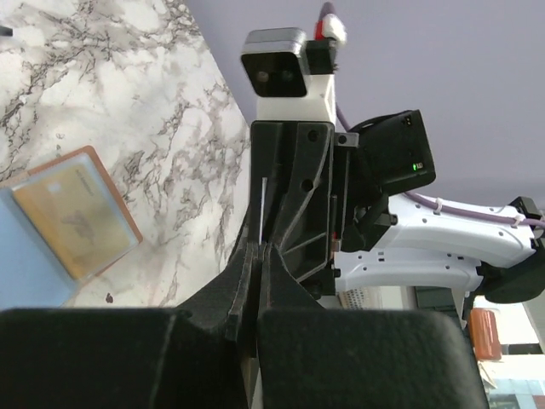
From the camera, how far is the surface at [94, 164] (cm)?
29.5 centimetres
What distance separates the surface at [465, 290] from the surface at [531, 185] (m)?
0.410 metres
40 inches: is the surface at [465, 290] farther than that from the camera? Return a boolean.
false
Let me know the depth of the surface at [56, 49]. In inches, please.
12.2 inches
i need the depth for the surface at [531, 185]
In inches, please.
27.6 inches
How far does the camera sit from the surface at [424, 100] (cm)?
61.5 centimetres
